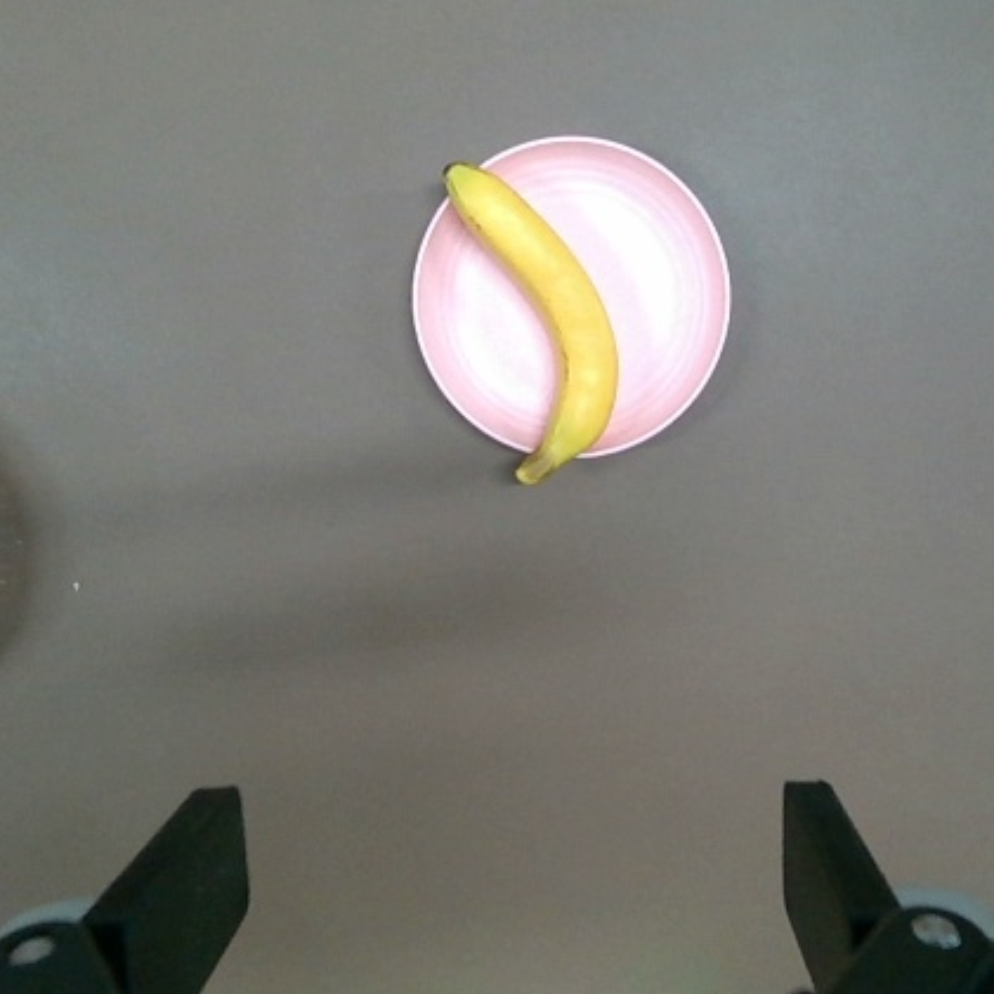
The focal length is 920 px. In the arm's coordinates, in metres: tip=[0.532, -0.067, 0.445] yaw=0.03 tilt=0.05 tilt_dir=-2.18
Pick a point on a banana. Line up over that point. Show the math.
Banana: at (551, 315)
Going straight down, the gripper lands at: (570, 462)
Offset right in the image ~ -0.010 m
Offset up in the image ~ 0.089 m
Image right, in the arm's axes = (cos(yaw), sin(yaw)) = (cos(0.03), sin(0.03)) = (1.000, 0.030)
Image up, in the arm's axes = (-sin(yaw), cos(yaw)) = (-0.030, 1.000)
Move = offset right * image right + offset up * image up = -0.010 * (1.000, 0.030) + 0.089 * (-0.030, 1.000) = (-0.013, 0.089) m
Goal = tip + move = (0.532, -0.067) + (-0.013, 0.089) = (0.519, 0.022) m
Length of the move = sqrt((-0.013)**2 + 0.089**2) = 0.090 m
Lined up to begin with (within 0.02 m)? 0.090 >= 0.02, so no
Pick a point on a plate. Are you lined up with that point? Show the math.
Plate: at (650, 286)
Going straight down, the gripper lands at: (570, 462)
Offset right in the image ~ 0.050 m
Offset up in the image ~ 0.107 m
Image right, in the arm's axes = (cos(yaw), sin(yaw)) = (cos(0.03), sin(0.03)) = (1.000, 0.030)
Image up, in the arm's axes = (-sin(yaw), cos(yaw)) = (-0.030, 1.000)
Move = offset right * image right + offset up * image up = 0.050 * (1.000, 0.030) + 0.107 * (-0.030, 1.000) = (0.047, 0.108) m
Goal = tip + move = (0.532, -0.067) + (0.047, 0.108) = (0.579, 0.041) m
Length of the move = sqrt(0.047**2 + 0.108**2) = 0.118 m
Lined up (within 0.02 m)? 0.118 >= 0.02, so no
